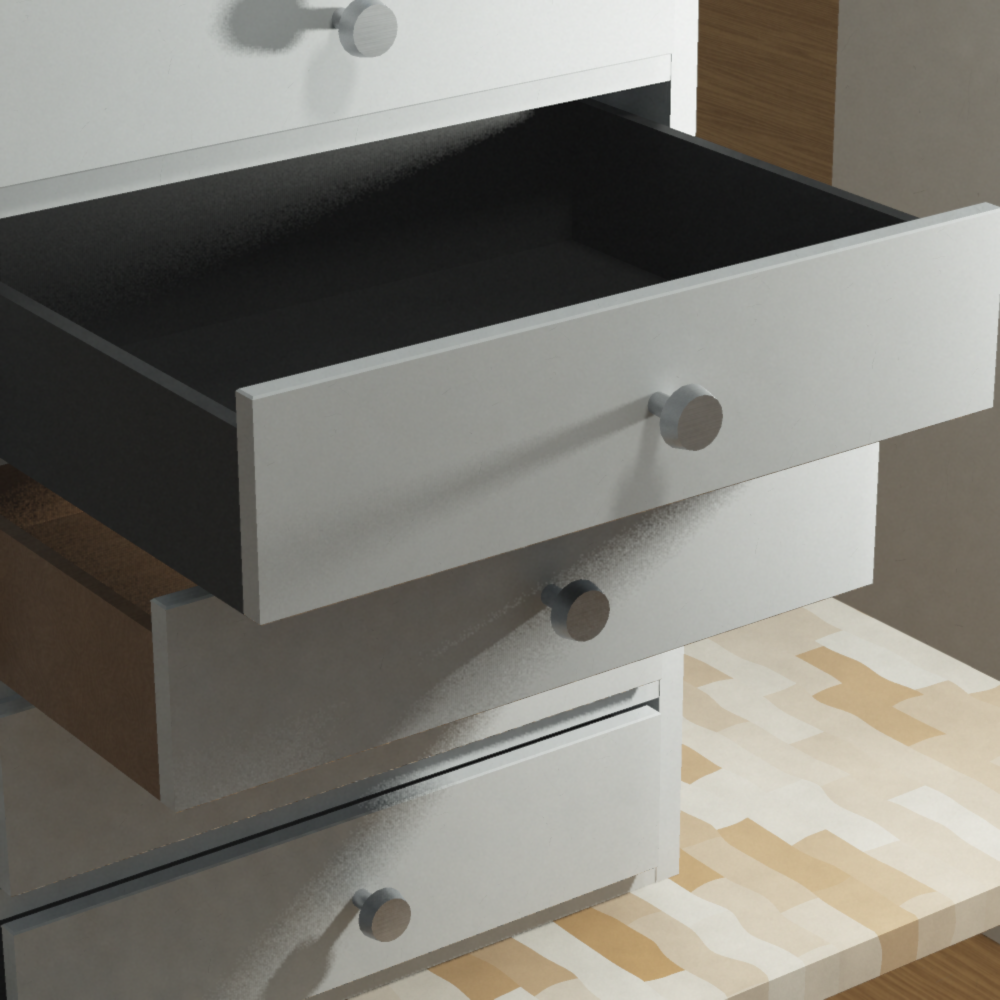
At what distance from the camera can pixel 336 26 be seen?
144.9 cm

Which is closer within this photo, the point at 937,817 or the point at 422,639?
the point at 422,639

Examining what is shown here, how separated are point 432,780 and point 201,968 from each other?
0.511 ft

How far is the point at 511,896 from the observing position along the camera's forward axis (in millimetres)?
1693

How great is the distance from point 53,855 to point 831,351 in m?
0.439

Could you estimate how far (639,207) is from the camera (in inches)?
63.42

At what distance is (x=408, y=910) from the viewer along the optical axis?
63.52 inches

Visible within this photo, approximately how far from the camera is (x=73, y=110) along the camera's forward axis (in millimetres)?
1384

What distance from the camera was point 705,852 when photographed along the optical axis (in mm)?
1804

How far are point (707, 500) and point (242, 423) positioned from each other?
0.317m

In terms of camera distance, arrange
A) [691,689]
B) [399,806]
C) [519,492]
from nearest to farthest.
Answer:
[519,492]
[399,806]
[691,689]

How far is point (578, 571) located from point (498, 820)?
0.279 m

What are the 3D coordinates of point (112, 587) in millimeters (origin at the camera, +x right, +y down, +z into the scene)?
(-186, 42, 1541)

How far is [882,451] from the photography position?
10.537 ft

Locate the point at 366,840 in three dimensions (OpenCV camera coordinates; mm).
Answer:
(-67, 172, 1620)

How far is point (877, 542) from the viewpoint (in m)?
3.251

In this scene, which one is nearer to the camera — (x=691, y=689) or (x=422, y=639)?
(x=422, y=639)

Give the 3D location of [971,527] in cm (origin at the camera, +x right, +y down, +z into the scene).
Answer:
(45.9, 2.7, 313.0)

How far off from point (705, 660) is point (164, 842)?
573 mm

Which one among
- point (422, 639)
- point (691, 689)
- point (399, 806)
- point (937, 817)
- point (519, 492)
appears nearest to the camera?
point (519, 492)

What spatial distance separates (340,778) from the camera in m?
1.596

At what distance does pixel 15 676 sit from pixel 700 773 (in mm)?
568

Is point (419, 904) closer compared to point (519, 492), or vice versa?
point (519, 492)
